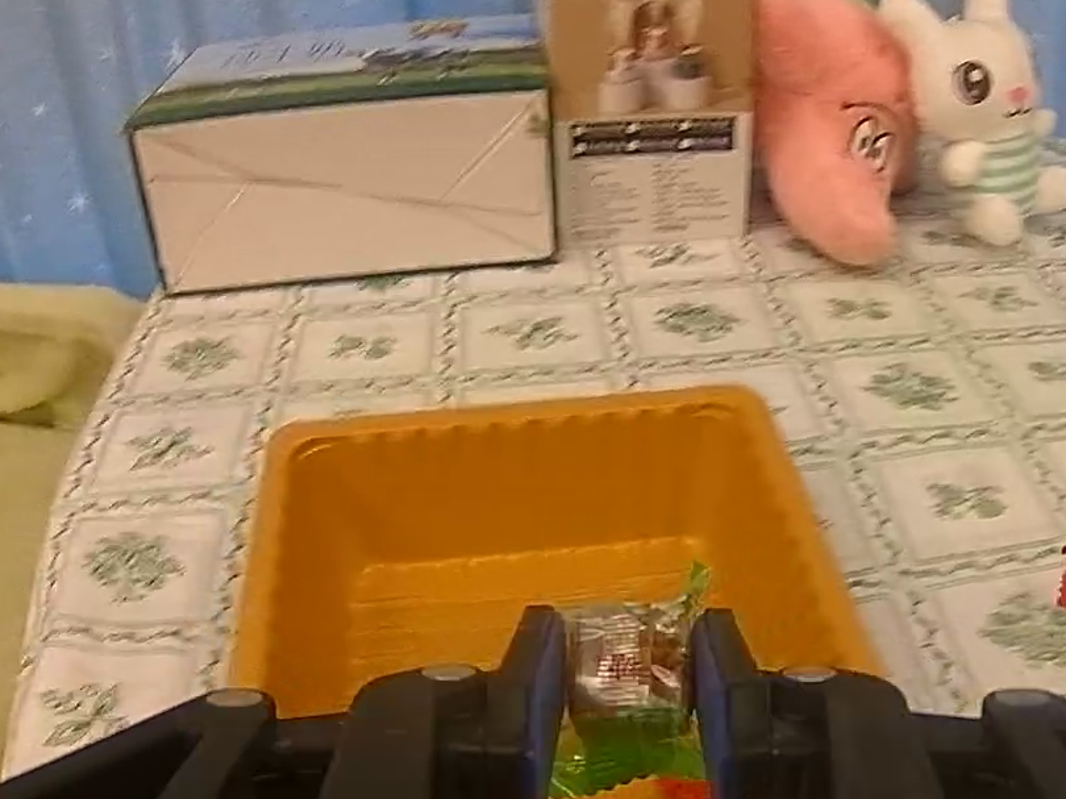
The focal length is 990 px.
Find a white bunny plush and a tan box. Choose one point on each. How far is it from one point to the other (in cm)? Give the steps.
White bunny plush: at (970, 66), depth ~ 62.3 cm
Tan box: at (648, 37), depth ~ 59.8 cm
Difference across the image ~ 22.2 cm
Depth difference = 62.3 - 59.8 = 2.5 cm
Total distance = sqrt(difference across the image**2 + depth difference**2) = sqrt(22.2**2 + 2.5**2) = 22.3 cm
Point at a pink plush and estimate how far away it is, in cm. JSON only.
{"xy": [831, 73], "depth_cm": 65.1}
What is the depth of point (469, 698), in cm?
10.0
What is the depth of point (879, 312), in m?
0.605
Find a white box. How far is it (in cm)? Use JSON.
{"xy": [341, 150], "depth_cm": 58.7}
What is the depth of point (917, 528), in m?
0.454
